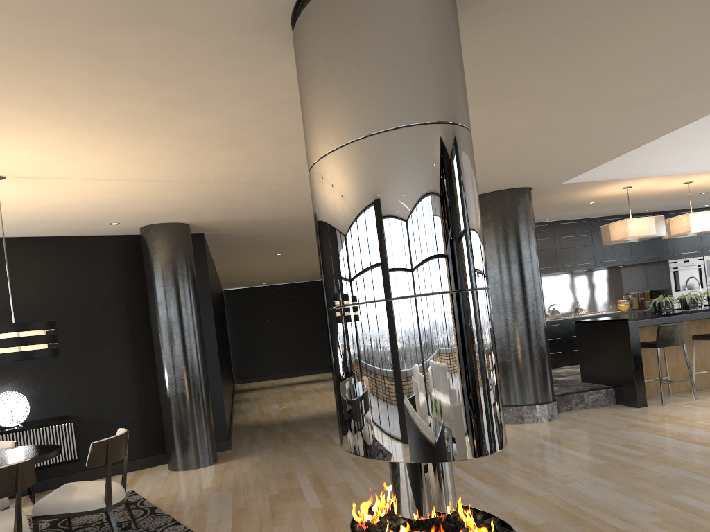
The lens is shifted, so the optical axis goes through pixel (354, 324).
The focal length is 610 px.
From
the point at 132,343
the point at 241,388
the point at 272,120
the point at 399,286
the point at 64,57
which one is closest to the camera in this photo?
the point at 399,286

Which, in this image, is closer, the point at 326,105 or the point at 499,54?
the point at 326,105

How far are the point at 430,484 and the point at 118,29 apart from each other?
7.41 feet

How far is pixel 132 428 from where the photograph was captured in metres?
7.06

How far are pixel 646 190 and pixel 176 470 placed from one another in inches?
278

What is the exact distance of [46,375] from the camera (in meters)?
6.61

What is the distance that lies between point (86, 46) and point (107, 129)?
109cm

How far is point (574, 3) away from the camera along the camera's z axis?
277cm

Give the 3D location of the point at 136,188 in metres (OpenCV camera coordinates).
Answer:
(-1.82, -1.14, 5.10)

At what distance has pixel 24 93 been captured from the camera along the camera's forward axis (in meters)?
3.04

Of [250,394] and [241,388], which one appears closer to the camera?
[250,394]

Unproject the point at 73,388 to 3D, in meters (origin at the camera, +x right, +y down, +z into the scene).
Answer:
(-3.11, 0.71, 6.75)

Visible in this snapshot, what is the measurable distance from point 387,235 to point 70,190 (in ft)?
12.3

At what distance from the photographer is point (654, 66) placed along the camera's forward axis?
3.67 m

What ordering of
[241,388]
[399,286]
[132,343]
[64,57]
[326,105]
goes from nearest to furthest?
[399,286], [326,105], [64,57], [132,343], [241,388]

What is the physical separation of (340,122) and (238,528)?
10.8ft

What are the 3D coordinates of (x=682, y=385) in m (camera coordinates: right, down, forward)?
(4.31, 0.80, 8.05)

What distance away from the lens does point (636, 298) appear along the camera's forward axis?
11367 millimetres

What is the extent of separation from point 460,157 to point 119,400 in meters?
5.90

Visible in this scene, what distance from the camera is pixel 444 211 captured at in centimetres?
214

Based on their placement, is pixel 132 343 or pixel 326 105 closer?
pixel 326 105

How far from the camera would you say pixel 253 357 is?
17.6 meters

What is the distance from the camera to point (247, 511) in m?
4.92
